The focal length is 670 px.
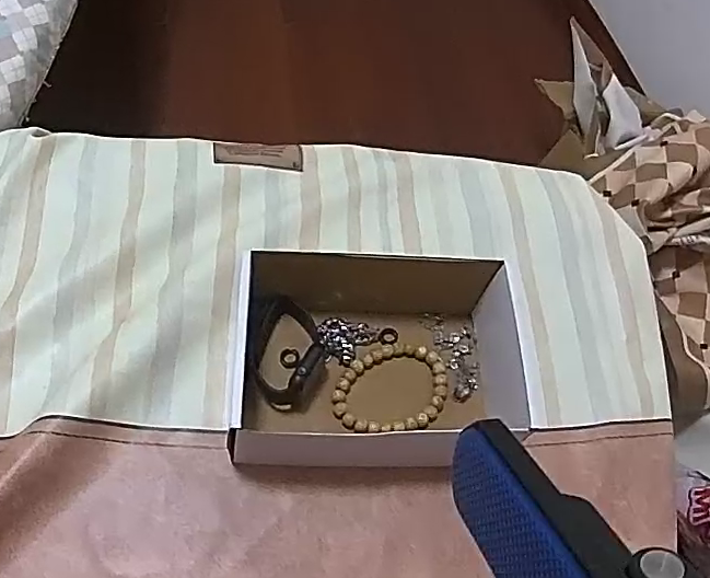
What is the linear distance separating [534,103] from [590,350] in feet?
3.16

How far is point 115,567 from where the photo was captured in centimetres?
36.6

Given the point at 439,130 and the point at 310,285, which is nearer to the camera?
the point at 310,285

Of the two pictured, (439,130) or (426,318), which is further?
(439,130)

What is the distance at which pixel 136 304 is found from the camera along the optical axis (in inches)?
17.70

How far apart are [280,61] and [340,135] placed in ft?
0.74

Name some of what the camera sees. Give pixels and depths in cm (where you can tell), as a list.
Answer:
- shallow white cardboard box (348, 447): 38.8 cm
- wooden bead bracelet (392, 390)
- silver chain (345, 335)
- black smart band (288, 357)

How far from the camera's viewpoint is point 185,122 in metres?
1.16

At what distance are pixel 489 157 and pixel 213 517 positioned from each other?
3.260 ft

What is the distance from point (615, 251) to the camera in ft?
1.80

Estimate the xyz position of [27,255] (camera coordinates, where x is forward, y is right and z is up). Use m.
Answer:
(0.461, -0.244, 0.023)

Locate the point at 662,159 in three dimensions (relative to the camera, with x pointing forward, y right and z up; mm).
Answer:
(859, 439, 165)

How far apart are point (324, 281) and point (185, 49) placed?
0.99 m

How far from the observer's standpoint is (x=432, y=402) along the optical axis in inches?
17.99

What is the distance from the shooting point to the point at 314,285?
45.7 cm

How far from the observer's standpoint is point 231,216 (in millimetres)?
506

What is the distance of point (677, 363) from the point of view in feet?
2.53

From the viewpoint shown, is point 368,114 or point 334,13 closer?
point 368,114
